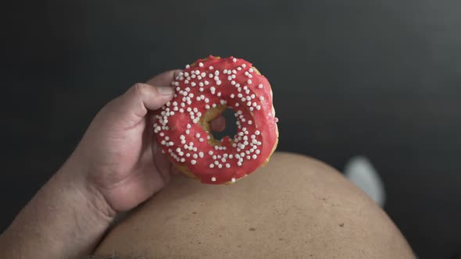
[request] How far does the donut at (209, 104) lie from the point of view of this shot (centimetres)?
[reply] 48.9 cm
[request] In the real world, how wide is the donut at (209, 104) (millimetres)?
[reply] 89 mm
